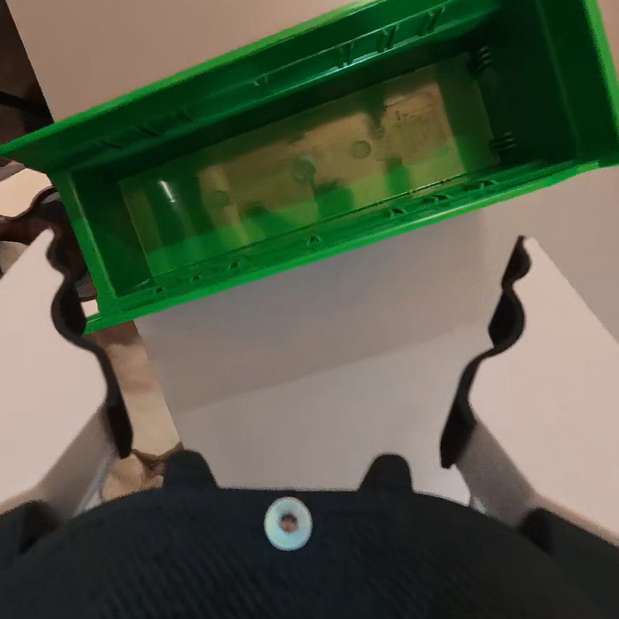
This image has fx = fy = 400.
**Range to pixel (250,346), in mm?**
~374 mm.

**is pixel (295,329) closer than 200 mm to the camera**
Nope.

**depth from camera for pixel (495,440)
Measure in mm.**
~69 mm.

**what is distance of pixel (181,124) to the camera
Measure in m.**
~0.221 m.

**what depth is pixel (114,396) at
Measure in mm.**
~72 mm.

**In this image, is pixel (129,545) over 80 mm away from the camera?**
Nope.

